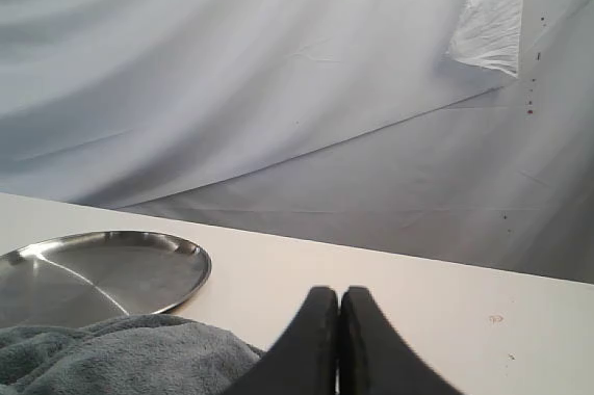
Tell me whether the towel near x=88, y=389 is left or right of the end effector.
left
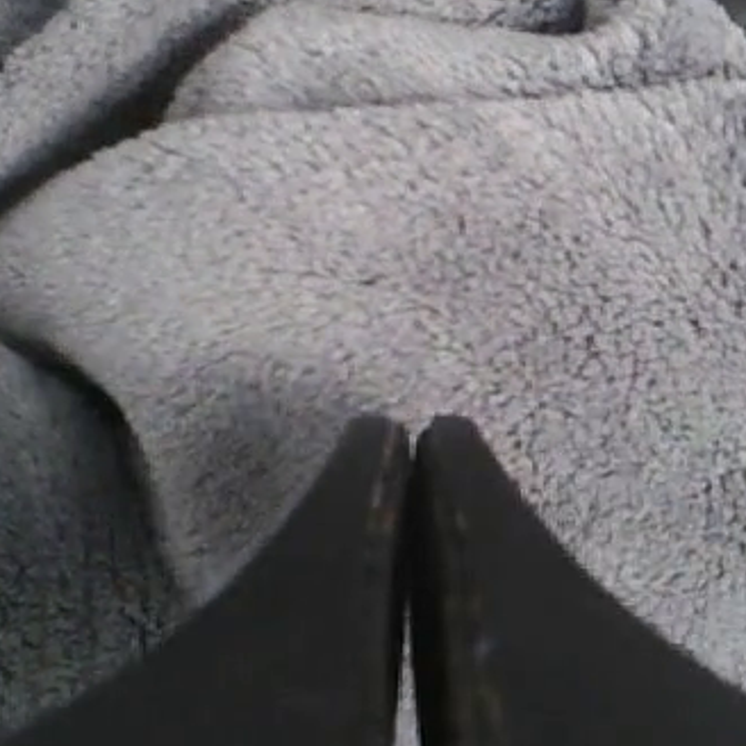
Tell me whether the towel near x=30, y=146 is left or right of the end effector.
left
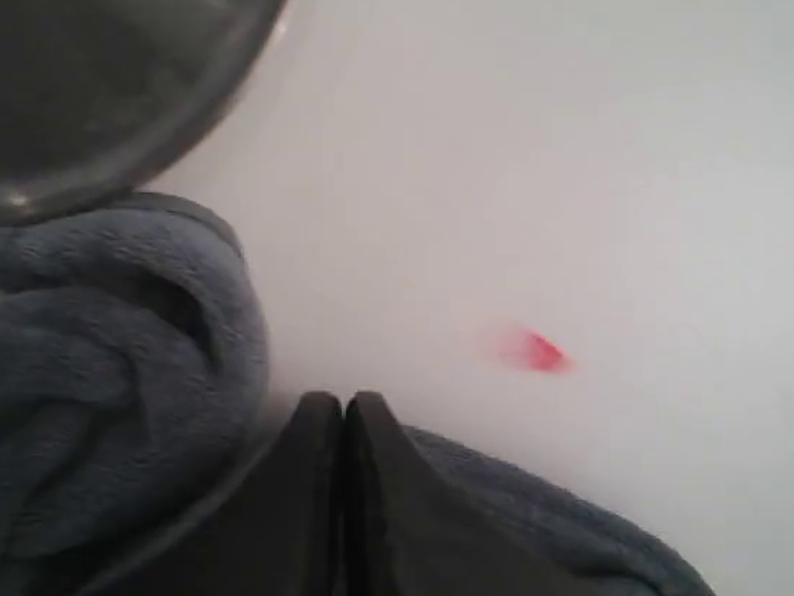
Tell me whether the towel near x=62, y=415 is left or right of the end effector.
left
